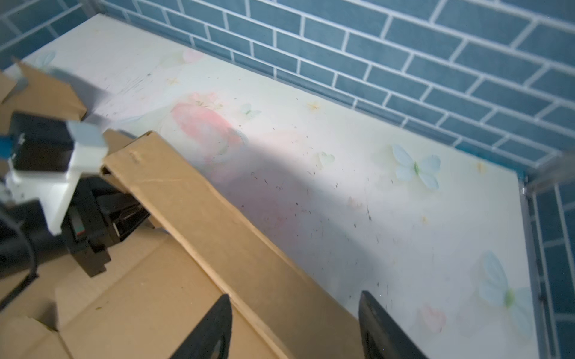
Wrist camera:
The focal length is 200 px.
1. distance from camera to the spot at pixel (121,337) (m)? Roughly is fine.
0.26 meters
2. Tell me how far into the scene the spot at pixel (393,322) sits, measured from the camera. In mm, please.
75 millimeters
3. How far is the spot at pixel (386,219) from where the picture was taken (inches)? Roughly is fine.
14 inches
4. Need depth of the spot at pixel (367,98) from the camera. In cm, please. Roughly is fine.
48 centimeters
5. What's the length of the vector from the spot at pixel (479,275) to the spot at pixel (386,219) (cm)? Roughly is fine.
17 centimeters
